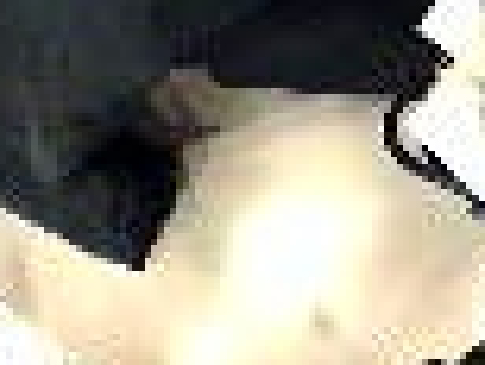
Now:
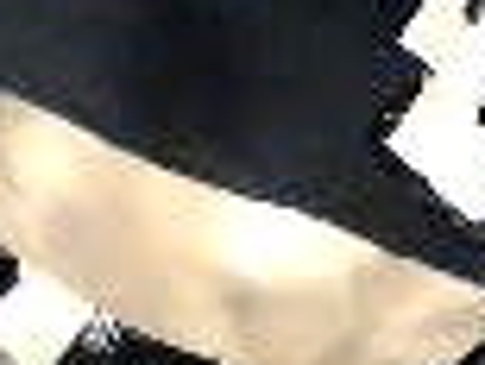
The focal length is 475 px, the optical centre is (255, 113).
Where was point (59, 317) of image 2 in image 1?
[29, 362]
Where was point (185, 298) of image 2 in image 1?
[181, 354]
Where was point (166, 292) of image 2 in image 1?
[162, 347]
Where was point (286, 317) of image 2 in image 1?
out of view
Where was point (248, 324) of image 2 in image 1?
out of view
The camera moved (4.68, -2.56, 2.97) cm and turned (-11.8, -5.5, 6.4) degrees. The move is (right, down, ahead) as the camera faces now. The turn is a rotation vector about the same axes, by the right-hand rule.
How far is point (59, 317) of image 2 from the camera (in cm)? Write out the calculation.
Same point in image 1: (29, 362)
Lens distortion: too large to triangulate
Estimated depth ≈ 49.0 cm
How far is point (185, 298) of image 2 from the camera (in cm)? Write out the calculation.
Same point in image 1: (181, 354)
Lens distortion: too large to triangulate
Estimated depth ≈ 34.4 cm
